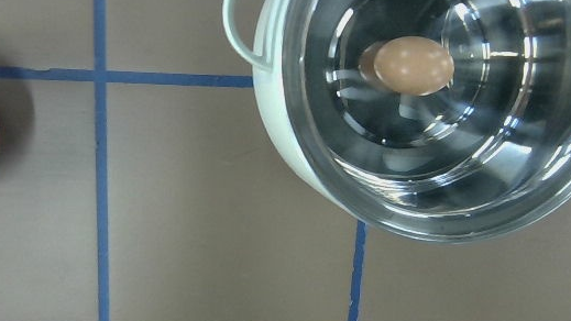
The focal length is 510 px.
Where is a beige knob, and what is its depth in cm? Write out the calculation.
Location: (412, 64)
Endpoints: (373, 65), (453, 65)
Size in the image = 453 - 373 = 80 px
Actual size ~ 5.5 cm
Distance = focal length * actual size / size in the image = 510 * 5.5 / 80 = 35.1 cm
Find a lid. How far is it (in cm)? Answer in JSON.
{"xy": [465, 162], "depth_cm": 39.6}
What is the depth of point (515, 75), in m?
0.383
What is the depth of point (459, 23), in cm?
38.9
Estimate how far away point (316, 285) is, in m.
0.479
